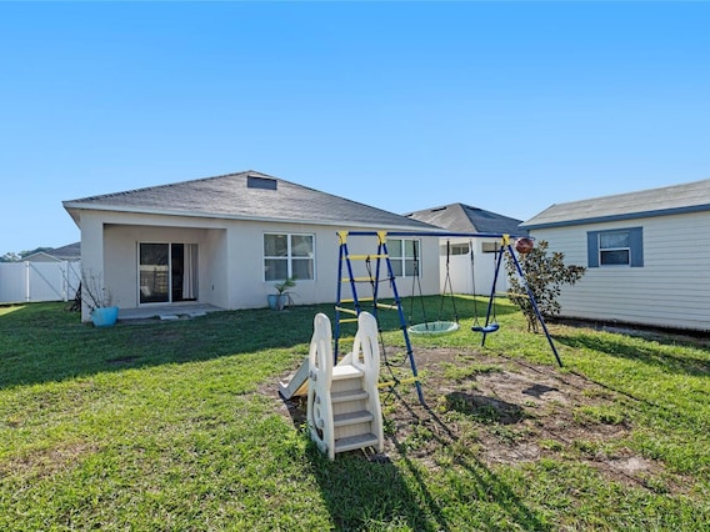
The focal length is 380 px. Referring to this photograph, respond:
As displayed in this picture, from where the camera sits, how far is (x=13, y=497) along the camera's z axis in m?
2.43

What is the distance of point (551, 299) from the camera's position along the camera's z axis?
312 inches

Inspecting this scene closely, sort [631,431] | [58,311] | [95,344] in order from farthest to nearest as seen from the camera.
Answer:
[58,311] → [95,344] → [631,431]

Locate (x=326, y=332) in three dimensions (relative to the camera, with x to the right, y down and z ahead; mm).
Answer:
(-234, 552, 3112)

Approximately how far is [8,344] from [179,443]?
6060 millimetres

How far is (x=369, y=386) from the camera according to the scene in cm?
317

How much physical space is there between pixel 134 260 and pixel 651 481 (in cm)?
1266

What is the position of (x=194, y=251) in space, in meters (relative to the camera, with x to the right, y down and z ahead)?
(-5.44, -0.48, 12.76)

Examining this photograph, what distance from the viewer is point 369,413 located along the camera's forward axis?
124 inches

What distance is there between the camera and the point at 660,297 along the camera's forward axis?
8.06 metres

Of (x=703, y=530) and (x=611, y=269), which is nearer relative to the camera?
(x=703, y=530)

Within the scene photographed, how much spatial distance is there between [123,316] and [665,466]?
11.0 metres

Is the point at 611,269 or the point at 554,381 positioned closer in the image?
the point at 554,381

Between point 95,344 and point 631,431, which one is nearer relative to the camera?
point 631,431

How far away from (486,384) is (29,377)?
19.0 feet

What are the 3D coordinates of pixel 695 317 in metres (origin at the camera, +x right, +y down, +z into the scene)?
(6.82, 1.04, 7.59)

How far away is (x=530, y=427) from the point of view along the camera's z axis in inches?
136

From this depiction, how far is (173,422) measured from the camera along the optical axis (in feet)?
11.5

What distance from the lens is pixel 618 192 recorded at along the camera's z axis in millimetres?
9637

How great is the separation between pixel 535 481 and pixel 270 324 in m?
6.79

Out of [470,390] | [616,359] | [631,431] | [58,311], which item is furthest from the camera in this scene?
[58,311]

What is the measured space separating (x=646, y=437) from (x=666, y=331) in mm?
6192

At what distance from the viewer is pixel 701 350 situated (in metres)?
6.19
